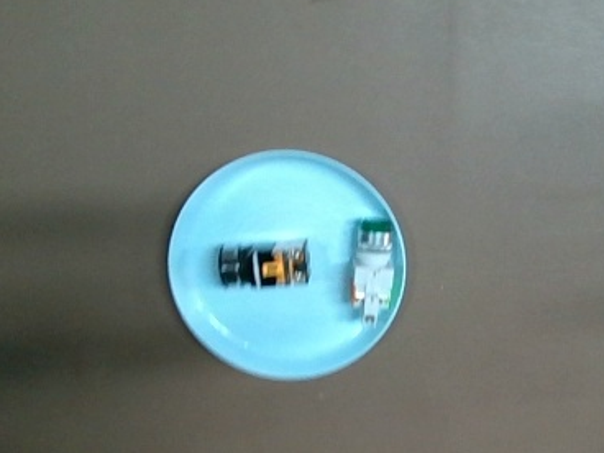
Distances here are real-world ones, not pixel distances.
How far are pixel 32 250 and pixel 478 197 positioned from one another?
1.162 feet

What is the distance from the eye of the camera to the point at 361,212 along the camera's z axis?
1.673 ft

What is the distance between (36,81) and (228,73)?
13.8cm

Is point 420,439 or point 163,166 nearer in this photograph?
point 163,166

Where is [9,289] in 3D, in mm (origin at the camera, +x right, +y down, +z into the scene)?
(-230, 52, 538)

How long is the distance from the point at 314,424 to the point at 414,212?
206 millimetres

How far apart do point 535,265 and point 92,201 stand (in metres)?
0.358

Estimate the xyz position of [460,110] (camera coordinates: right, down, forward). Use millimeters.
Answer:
(123, -90, 493)

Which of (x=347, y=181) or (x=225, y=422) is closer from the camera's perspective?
(x=347, y=181)

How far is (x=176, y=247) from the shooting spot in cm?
51.5

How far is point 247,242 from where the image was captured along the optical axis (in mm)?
520

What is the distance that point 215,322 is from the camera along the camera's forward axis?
53.2cm

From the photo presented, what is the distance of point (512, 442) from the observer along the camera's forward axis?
21.50 inches

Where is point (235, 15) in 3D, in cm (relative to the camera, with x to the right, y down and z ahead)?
(-4.6, -15.1, 49.0)

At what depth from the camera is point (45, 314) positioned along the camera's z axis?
541mm

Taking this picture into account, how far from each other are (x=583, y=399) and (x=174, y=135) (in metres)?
0.414

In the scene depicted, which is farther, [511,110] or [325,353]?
[325,353]

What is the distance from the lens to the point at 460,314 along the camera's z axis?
52.5cm

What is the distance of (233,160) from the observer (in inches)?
20.08

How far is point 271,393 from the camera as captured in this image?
1.793ft
